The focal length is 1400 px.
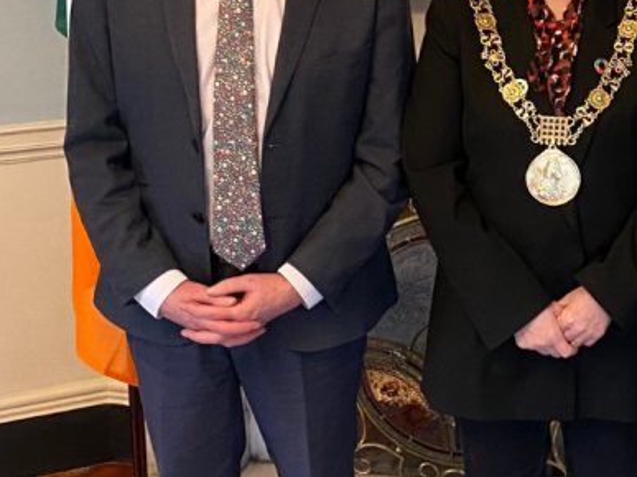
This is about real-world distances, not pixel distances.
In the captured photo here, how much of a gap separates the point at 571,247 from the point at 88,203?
77cm

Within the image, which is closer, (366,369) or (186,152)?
(186,152)

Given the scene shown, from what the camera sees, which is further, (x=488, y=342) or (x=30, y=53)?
(x=30, y=53)

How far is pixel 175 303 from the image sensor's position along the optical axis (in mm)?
2225

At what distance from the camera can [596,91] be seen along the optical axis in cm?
212

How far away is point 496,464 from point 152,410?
1.91 ft

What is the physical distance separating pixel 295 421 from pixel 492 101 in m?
0.63

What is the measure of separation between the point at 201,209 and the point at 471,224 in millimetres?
431

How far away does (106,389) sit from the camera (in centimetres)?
386

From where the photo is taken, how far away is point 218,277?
229 cm

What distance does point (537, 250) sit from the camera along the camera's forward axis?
7.04ft

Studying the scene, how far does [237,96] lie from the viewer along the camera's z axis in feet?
7.21

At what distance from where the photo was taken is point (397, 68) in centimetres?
225

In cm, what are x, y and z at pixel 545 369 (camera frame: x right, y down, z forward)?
(35, 20, 217)

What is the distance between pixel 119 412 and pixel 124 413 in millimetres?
14

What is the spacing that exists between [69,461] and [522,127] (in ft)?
6.97

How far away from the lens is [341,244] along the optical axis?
87.3 inches

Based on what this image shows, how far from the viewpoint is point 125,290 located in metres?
2.27

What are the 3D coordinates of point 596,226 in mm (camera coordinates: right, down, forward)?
(429, -19, 2139)

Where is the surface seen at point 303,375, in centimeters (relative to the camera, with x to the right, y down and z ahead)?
(-2, 22, 231)

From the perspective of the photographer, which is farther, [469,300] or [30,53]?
[30,53]
